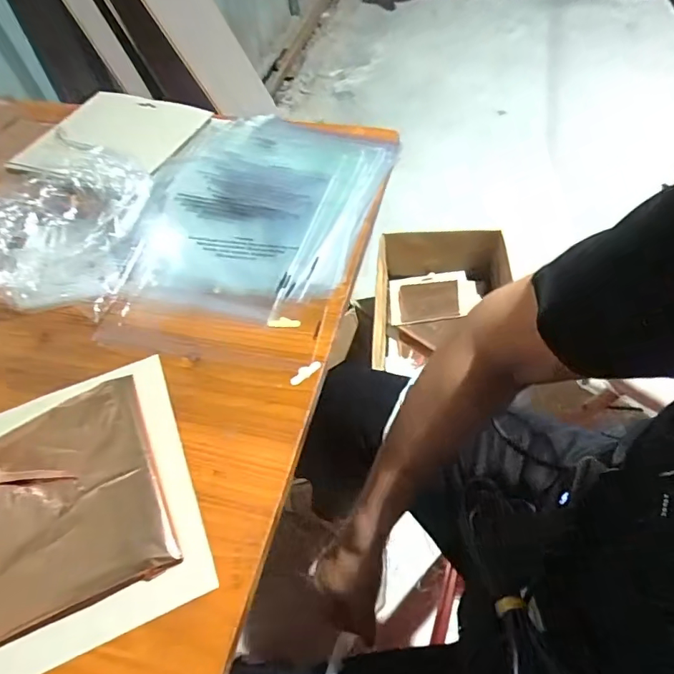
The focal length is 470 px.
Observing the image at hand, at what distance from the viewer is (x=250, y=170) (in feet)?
1.728

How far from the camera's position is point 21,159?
54.2 centimetres

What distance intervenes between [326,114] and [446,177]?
2.402 feet

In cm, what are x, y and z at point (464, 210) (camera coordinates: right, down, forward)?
(69.6, -69.3, 256.1)

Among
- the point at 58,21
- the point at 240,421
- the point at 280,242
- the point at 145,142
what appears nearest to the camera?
the point at 240,421

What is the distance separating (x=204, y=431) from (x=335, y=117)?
6.687 feet

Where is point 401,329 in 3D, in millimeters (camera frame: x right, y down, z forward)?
(156, -19, 1132)

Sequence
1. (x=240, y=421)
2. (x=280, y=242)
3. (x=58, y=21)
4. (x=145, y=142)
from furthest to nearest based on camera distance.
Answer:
1. (x=58, y=21)
2. (x=145, y=142)
3. (x=280, y=242)
4. (x=240, y=421)

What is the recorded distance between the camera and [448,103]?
2.179 m

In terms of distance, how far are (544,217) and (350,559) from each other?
2629 millimetres

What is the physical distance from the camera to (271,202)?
1.613ft

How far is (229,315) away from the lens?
41.9 centimetres

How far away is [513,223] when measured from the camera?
2603 millimetres

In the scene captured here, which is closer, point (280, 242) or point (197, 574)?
point (197, 574)

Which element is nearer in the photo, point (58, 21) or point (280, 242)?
point (280, 242)

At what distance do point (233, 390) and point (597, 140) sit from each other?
9.041 ft

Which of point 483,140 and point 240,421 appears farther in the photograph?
point 483,140

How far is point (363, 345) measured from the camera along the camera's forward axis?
89.7 cm

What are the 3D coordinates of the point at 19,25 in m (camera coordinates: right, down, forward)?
(-0.673, -0.662, 0.991)

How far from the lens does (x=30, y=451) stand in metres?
0.334

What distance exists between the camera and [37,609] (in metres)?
0.278

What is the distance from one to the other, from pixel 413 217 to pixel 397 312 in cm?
141.8

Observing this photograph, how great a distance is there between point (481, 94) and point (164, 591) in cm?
239.6
